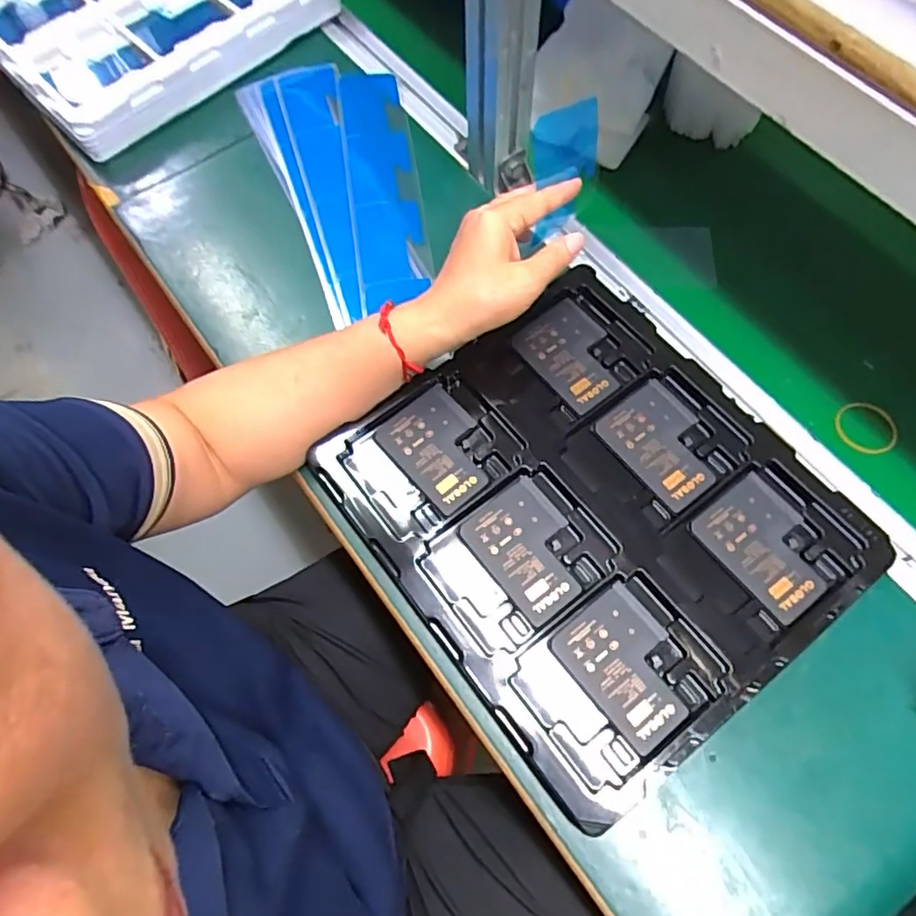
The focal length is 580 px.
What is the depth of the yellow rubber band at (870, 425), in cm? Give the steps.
Opposite edges: (833, 429), (898, 429)
Physical span ≈ 5.1 cm
Span in the image = 898 − 833 = 65 px
Distance from the camera = focal length × physical span ÷ span in the image = 580 × 5.1 ÷ 65 = 45.5 cm
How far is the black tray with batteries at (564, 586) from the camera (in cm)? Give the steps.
Opposite edges: (427, 372), (738, 712)
Physical span ≈ 33.9 cm
Span in the image = √((738 − 427)² + (712 − 372)²) = 461 px
Distance from the camera = focal length × physical span ÷ span in the image = 580 × 33.9 ÷ 461 = 42.7 cm
